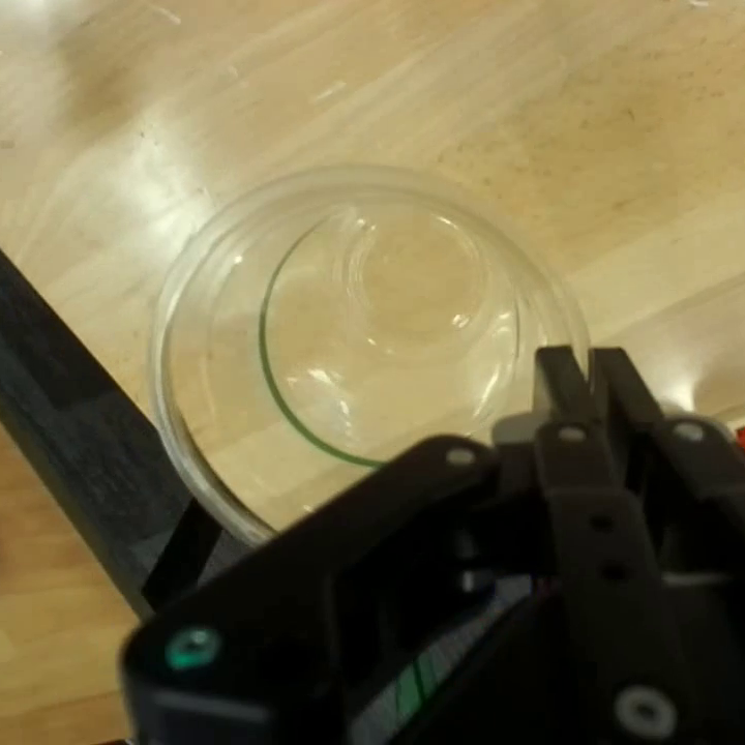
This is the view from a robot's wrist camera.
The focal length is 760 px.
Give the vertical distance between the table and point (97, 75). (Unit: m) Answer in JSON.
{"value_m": 0.000}
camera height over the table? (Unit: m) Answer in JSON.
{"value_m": 0.373}
